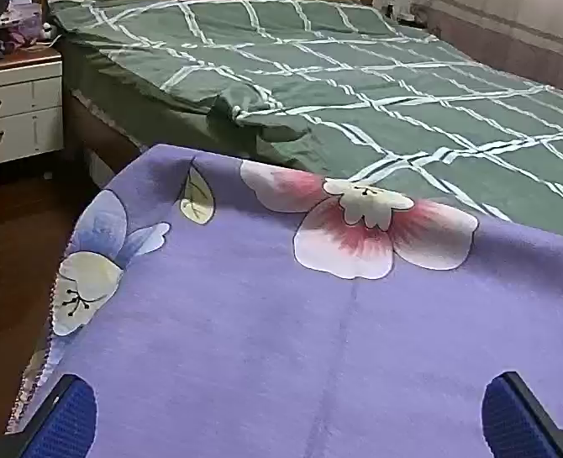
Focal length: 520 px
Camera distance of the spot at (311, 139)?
98.6 cm.
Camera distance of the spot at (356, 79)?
149.2 cm.
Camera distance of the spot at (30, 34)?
166.2 cm.
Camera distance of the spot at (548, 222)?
81.2 cm.
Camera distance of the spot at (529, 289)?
32.5 cm.
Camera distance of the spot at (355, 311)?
28.7 cm.
